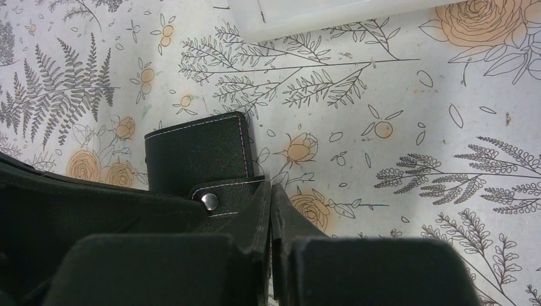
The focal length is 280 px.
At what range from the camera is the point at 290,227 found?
0.284ft

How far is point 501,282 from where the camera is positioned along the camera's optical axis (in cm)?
12.6

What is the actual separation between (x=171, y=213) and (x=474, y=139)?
15.5 cm

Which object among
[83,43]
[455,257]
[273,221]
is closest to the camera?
[455,257]

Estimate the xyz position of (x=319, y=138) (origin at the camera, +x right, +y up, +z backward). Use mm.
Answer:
(27, 11, -160)

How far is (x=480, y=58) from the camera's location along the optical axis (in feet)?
0.446

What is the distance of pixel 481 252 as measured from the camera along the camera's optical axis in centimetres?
13.0

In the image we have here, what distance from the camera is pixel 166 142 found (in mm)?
176

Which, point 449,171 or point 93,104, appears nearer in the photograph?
point 449,171

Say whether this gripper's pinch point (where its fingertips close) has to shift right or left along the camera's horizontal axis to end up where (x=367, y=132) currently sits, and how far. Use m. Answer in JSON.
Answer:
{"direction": "right", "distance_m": 0.053}

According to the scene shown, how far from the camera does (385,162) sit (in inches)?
5.81

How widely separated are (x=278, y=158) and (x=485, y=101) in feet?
0.361

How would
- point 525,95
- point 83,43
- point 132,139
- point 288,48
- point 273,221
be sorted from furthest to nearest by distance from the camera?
point 83,43 → point 132,139 → point 288,48 → point 525,95 → point 273,221

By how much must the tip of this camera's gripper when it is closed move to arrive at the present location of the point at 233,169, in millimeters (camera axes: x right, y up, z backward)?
(-22, 10, -11)

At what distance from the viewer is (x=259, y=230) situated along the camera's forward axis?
84 mm

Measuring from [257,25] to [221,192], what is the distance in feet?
0.304

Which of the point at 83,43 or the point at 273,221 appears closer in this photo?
the point at 273,221

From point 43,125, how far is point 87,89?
59 mm

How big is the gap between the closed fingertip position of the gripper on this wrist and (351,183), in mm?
45

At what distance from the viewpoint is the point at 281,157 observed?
167mm

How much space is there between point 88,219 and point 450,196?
16.8 cm

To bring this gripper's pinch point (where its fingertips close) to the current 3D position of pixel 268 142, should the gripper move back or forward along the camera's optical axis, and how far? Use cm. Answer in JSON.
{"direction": "forward", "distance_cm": 2.1}

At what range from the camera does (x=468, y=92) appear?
0.137 m

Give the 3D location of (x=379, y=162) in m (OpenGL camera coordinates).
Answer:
(0.057, -0.003, -0.148)

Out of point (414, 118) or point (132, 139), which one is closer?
point (414, 118)

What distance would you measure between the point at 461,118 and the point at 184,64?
0.575 feet

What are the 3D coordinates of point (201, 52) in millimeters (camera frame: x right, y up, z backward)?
(-50, 73, -193)
